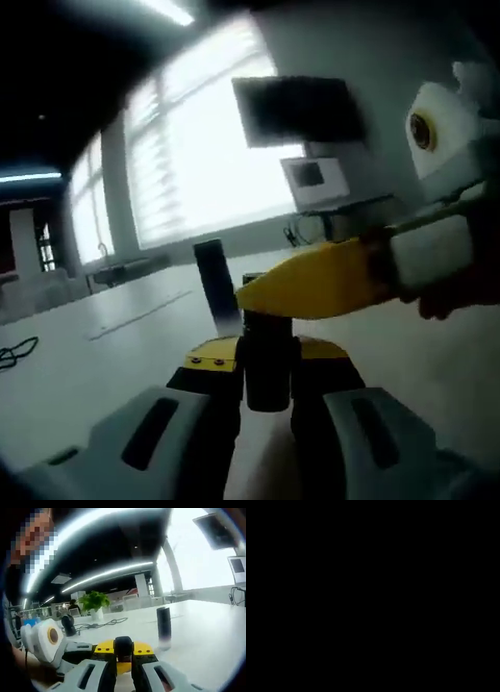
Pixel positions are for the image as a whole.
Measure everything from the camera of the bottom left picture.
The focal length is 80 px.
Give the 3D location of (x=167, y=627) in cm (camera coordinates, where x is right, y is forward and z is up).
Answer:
(10.7, 18.9, -6.5)

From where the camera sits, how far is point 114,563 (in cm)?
346.4

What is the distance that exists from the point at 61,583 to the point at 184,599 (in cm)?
526.5

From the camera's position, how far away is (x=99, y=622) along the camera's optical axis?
0.70 metres

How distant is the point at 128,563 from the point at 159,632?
4.01 meters

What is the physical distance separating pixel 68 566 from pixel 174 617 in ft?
12.41

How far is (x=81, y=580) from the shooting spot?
3.91 meters

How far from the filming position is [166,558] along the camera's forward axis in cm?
245.2

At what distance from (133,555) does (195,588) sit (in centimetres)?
275.0

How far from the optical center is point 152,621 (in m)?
0.47

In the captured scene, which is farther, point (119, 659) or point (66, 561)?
point (66, 561)

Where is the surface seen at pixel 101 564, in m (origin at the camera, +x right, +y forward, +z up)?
(-1.166, 3.292, 1.734)

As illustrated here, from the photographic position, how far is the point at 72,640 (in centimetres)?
33.6

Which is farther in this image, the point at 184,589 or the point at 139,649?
the point at 184,589

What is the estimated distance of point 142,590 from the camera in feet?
17.61

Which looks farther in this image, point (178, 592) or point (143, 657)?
point (178, 592)

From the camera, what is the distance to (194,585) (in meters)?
1.28
